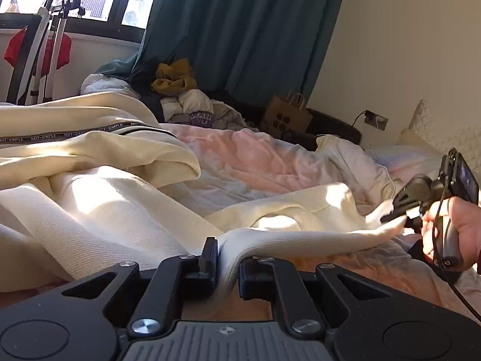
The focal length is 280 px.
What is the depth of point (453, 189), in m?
0.275
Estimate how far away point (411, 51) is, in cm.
139.7
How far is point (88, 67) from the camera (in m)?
1.389
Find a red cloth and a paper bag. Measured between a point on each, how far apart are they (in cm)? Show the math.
Red cloth: pixel (11, 54), depth ~ 95.6 cm
Paper bag: pixel (286, 114), depth ~ 188.1 cm
Offset across the image ~ 153.3 cm
Depth offset = 188.1 - 95.6 = 92.5 cm
Distance = sqrt(offset across the image**2 + depth offset**2) = sqrt(153.3**2 + 92.5**2) = 179.0 cm
